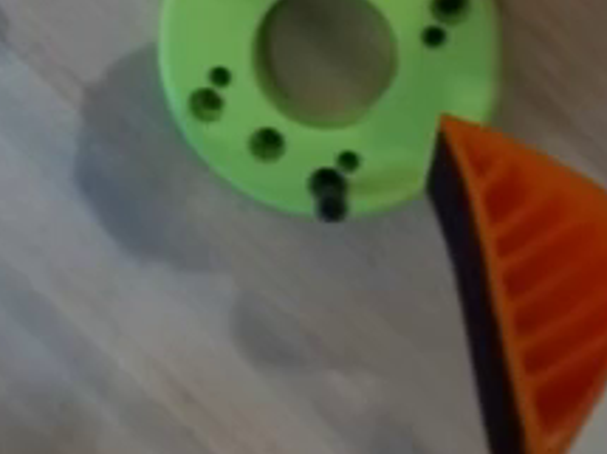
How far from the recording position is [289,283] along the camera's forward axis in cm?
30.9

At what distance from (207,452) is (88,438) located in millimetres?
39

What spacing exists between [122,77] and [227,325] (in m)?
0.08

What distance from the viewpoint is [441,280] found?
0.30 metres

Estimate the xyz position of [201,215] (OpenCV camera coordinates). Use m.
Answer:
(-0.030, -0.003, 0.306)

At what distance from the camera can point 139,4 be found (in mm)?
287

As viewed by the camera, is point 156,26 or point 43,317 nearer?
point 156,26

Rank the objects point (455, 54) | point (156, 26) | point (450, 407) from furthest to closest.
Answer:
point (450, 407)
point (156, 26)
point (455, 54)

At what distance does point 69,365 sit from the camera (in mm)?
327

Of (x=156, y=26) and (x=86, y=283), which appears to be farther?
(x=86, y=283)

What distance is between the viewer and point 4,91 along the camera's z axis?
30.0 cm

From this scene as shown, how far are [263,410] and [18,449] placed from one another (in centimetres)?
8.5

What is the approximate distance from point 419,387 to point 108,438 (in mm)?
100

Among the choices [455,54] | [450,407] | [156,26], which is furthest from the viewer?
[450,407]

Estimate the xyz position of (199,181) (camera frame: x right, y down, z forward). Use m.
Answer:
(-0.031, -0.013, 0.302)

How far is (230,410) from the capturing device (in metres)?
0.33

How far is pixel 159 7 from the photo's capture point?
0.29 metres

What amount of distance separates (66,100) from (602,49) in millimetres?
149

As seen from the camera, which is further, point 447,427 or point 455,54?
point 447,427

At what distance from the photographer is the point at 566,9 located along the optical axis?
0.28m

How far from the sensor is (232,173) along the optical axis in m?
0.28

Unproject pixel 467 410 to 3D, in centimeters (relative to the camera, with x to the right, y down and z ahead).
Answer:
(4.6, 5.3, 31.5)
